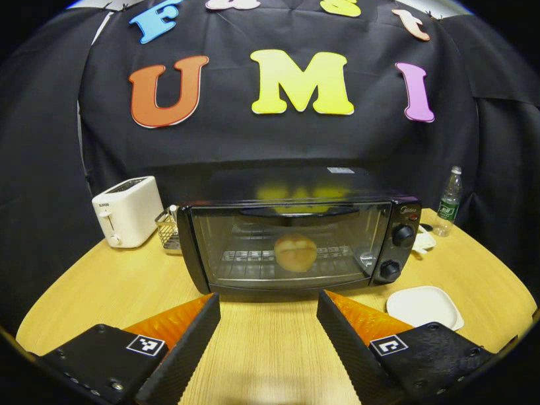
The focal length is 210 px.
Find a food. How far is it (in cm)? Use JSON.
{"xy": [293, 246], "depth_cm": 26.8}
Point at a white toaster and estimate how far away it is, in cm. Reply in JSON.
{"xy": [129, 206], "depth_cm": 41.0}
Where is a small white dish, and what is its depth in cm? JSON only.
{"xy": [420, 305], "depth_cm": 24.4}
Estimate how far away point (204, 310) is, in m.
0.113
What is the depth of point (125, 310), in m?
0.253
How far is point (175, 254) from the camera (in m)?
0.426
